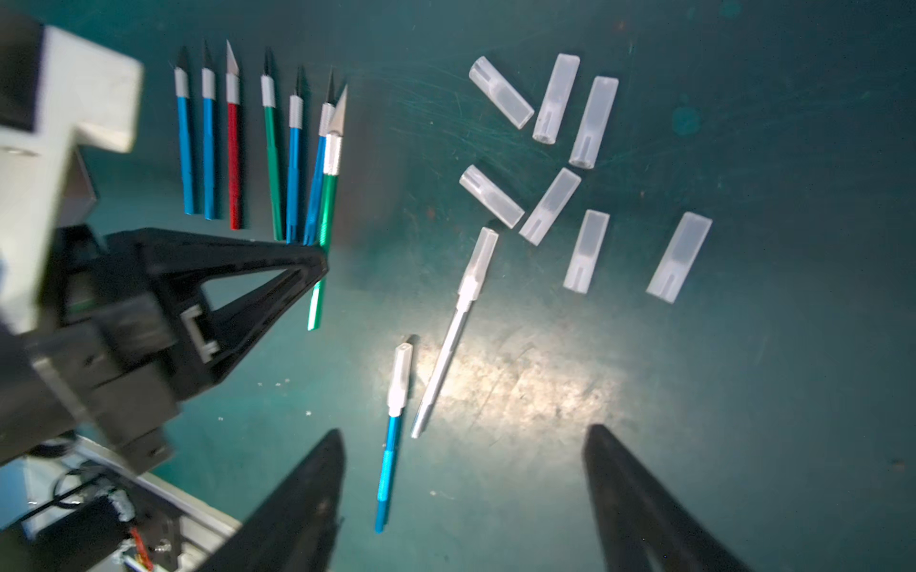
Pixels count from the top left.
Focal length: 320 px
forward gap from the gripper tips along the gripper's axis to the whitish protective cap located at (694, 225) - 8.5 cm
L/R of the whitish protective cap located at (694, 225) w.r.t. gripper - Right
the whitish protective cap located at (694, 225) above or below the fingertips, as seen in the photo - Above
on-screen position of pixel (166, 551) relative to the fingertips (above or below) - Below
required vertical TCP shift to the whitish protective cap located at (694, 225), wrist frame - 3.6 cm up
